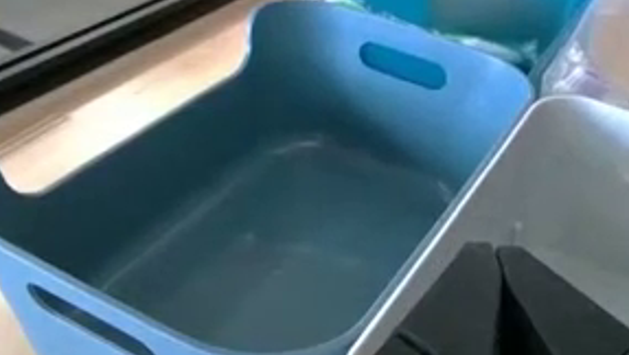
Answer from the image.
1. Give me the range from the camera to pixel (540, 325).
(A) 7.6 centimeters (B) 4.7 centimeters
(A) 7.6 centimeters
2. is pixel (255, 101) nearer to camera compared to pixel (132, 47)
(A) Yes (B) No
(A) Yes
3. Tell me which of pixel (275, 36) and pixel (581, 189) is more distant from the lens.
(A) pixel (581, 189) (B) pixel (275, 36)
(B) pixel (275, 36)
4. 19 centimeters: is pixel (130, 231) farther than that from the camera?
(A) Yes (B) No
(A) Yes
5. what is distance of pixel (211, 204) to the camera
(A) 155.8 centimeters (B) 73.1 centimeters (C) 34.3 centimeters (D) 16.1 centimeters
(C) 34.3 centimeters
